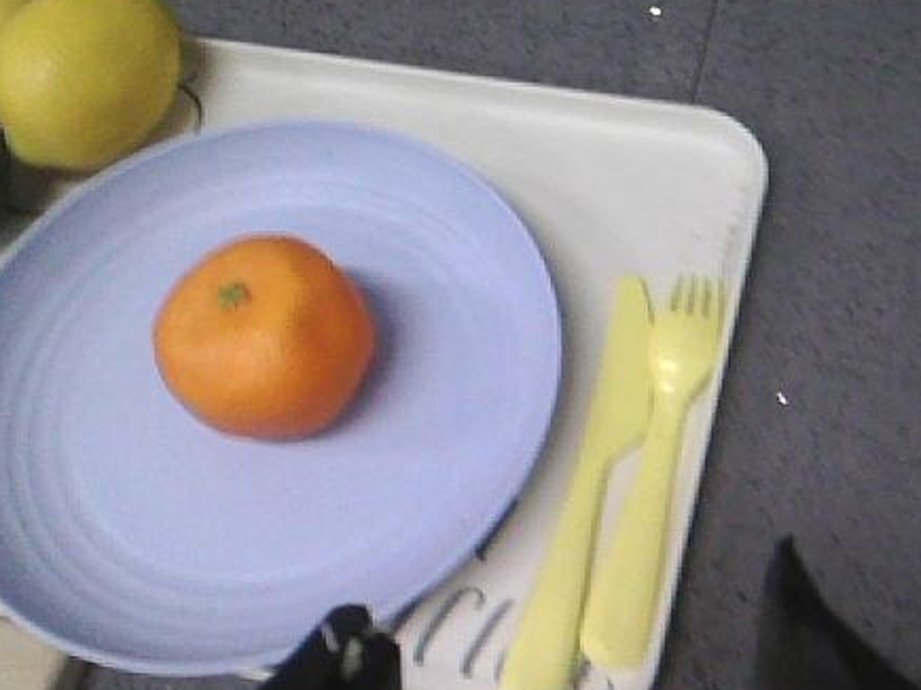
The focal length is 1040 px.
Question: On a round trip from its current spot to the orange located at (x=263, y=333) and back, does the gripper's return leg head left in the camera view?
Answer: no

Question: To slide the orange located at (x=263, y=333) to the horizontal centre of the photo, which way should it move, left or right?
Answer: right

Question: If you read the image row by row starting at the bottom edge, which of the yellow lemon located at (x=83, y=64) or the orange located at (x=263, y=333) comes up first?
Answer: the orange

Question: Rotating the image by a full turn, which half holds the off-white tray located at (x=625, y=185), right or left?
Answer: right

